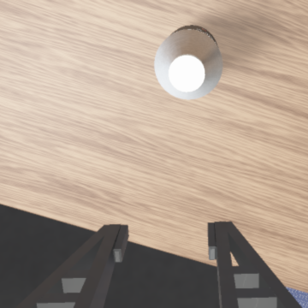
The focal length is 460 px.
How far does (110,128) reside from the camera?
591 mm

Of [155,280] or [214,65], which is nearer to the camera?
[214,65]

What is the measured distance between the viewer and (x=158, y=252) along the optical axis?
1097 mm

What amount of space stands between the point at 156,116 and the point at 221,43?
12.0 cm

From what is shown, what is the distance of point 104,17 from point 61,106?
0.12 meters

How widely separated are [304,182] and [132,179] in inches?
9.03

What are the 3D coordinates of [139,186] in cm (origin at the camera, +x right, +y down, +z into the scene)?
(-2.0, 4.3, 61.2)

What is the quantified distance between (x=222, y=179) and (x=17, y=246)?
1.795ft

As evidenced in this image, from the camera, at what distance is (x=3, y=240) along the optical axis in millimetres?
976

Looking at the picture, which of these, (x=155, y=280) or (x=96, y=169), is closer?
(x=96, y=169)

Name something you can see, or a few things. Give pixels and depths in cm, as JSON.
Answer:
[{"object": "bottle", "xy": [188, 65], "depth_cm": 37.7}]

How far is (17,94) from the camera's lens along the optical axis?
0.59 meters

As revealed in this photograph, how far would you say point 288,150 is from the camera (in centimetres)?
57.6

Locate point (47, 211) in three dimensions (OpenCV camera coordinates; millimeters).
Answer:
(-144, 79, 637)

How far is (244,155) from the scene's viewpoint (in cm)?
58.4

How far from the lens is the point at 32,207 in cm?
63.7

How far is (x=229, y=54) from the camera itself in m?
0.55
